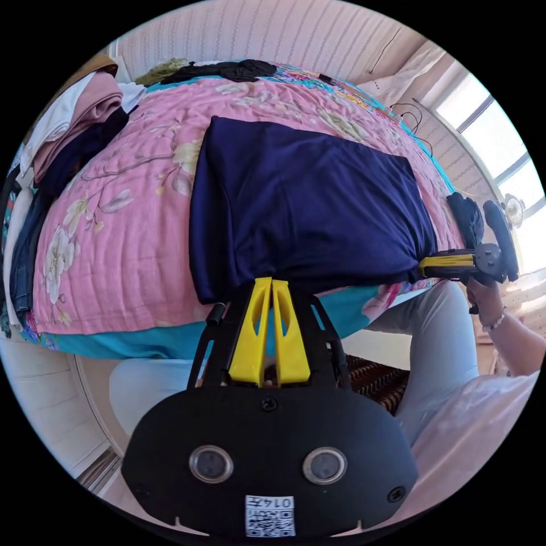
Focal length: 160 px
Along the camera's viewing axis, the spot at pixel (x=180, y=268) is 6 in out.
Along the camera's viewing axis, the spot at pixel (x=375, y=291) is 9 in out.
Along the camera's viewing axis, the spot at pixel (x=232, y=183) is 7 in out.
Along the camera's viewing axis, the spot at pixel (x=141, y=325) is 6 in out.
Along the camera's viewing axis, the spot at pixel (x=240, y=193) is 7 in out.
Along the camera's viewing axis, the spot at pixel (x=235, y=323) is 3 in out.
